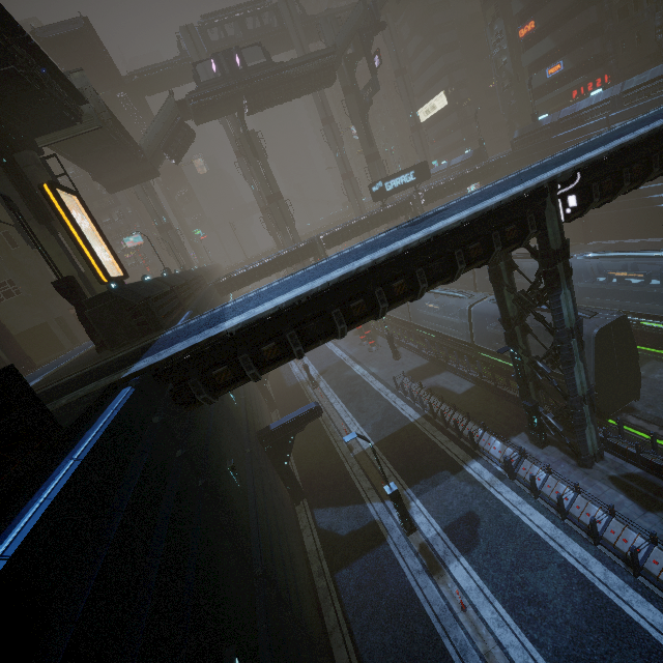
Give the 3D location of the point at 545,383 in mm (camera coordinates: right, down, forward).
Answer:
(11716, 2865, 18156)

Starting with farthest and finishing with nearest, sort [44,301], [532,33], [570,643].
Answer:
[532,33], [44,301], [570,643]

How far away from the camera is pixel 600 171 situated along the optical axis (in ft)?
33.9

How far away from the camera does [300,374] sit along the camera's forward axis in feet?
116

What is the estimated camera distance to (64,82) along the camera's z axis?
52.6 feet

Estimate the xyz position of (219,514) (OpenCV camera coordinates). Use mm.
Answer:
(-2805, 4563, 8273)

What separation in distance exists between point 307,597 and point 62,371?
12620 mm

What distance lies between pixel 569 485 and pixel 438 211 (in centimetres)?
1233

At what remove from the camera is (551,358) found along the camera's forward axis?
14.1 m

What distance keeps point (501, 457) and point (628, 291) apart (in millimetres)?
14123

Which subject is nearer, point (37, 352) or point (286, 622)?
point (286, 622)

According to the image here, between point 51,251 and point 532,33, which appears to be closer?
point 51,251

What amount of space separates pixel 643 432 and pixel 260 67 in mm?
45822

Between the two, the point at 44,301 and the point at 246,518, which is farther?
the point at 44,301

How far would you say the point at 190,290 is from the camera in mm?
22125

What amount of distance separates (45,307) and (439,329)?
3119 cm

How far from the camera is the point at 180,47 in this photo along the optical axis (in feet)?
161

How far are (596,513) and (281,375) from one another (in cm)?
2946

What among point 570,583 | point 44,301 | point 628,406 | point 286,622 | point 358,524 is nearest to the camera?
point 286,622

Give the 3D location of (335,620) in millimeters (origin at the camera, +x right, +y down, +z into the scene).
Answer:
(137, 10913, 12539)

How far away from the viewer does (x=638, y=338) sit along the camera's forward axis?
764 inches

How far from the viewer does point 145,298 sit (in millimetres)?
12273

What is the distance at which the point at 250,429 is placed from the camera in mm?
16406
